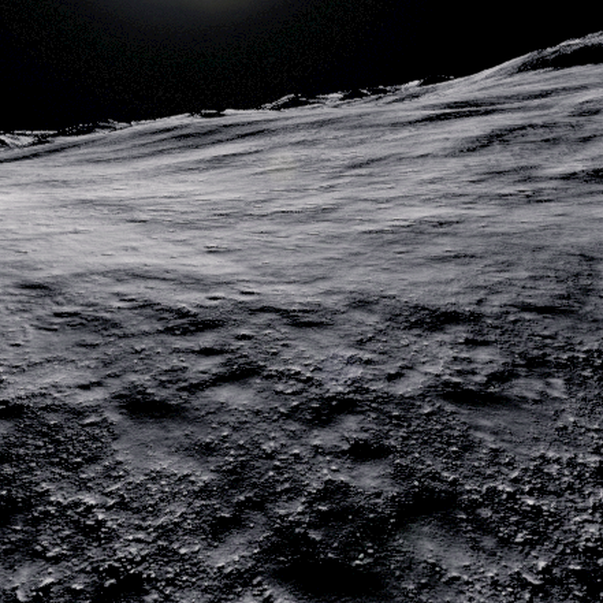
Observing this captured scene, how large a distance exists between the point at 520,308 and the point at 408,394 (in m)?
4.63

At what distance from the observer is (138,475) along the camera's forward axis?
690 centimetres

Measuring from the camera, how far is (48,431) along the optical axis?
25.0 feet

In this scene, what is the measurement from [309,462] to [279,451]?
0.52m

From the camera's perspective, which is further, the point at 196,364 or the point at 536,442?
the point at 196,364

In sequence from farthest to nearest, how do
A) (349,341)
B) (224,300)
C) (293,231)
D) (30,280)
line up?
(293,231), (30,280), (224,300), (349,341)

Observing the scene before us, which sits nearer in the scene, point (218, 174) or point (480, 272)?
point (480, 272)

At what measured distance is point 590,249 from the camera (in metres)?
13.7

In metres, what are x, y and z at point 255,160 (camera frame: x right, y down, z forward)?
(-4.81, -14.66, 43.85)

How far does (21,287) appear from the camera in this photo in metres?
12.5

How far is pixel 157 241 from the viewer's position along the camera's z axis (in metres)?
17.1

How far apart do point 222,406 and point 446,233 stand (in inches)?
456

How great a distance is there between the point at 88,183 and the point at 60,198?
34.6 ft

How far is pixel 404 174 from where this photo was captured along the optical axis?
2750cm

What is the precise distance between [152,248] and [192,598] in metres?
12.8

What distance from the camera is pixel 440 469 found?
6893 mm

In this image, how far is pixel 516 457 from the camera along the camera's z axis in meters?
7.05

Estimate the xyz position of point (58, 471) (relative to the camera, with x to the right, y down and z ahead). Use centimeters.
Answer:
(-365, 249, 693)

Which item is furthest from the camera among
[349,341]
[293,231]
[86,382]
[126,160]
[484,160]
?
[126,160]

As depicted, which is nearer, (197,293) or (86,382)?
(86,382)

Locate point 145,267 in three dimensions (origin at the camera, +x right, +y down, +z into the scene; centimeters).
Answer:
(-504, -117, 1415)

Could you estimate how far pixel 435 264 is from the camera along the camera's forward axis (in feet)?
45.1

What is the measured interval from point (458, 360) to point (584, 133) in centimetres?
3393
